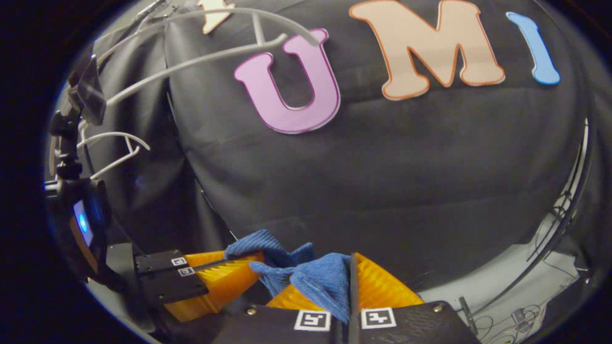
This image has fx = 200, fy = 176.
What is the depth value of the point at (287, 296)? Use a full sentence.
From the viewpoint of this photo, the point at (287, 296) is 85 mm away.
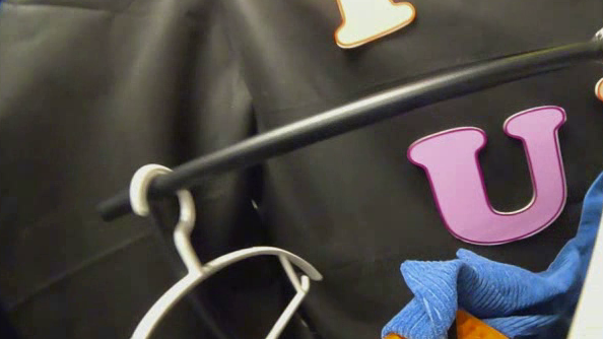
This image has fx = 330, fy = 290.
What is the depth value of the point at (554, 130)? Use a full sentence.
From the viewpoint of this photo, the point at (554, 130) is 456 mm away.
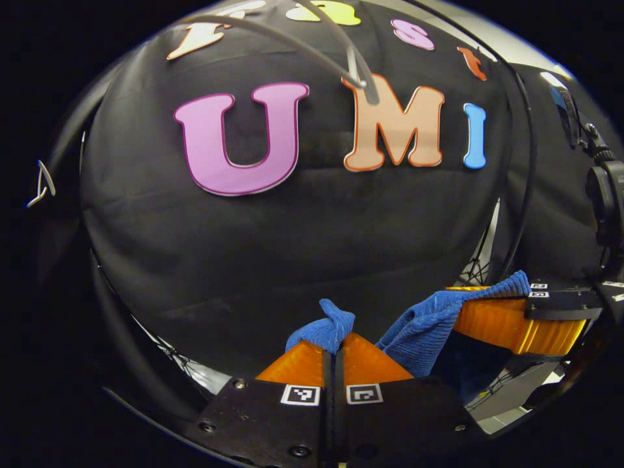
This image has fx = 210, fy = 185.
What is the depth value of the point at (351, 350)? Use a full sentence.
From the viewpoint of this photo, the point at (351, 350) is 105 mm away.
